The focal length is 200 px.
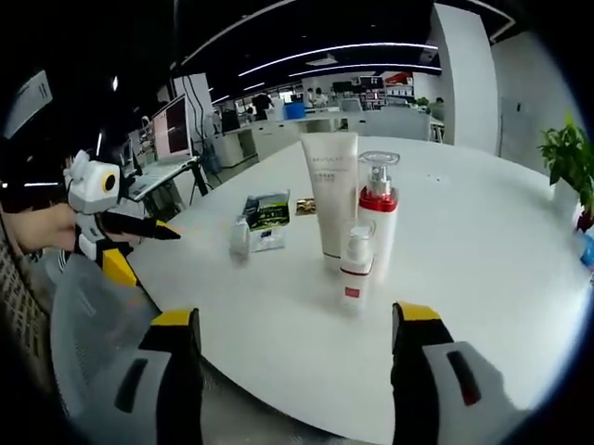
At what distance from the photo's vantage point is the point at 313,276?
271mm

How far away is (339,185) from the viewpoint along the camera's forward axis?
196 millimetres

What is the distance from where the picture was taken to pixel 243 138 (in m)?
3.368

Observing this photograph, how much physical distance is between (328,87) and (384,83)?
162.5cm

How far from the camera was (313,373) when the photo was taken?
6.16 inches

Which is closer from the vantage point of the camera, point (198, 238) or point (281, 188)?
point (198, 238)

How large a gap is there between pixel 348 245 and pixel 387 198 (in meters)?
0.060

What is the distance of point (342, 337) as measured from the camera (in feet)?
0.610

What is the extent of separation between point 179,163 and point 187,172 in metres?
1.501

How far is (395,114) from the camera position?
98.4 cm

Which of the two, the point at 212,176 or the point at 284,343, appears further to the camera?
the point at 212,176

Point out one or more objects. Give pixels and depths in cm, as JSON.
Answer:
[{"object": "upright small bottle", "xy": [356, 269], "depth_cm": 16.2}]

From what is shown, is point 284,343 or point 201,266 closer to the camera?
point 284,343

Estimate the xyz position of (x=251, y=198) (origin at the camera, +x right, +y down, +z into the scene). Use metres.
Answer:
(-0.120, -0.061, 0.517)

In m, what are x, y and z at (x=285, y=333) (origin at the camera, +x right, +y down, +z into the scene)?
(-0.012, 0.132, 0.203)

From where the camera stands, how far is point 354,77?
13.157 feet

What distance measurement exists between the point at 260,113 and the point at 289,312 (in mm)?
3939

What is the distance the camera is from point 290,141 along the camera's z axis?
262.3 centimetres
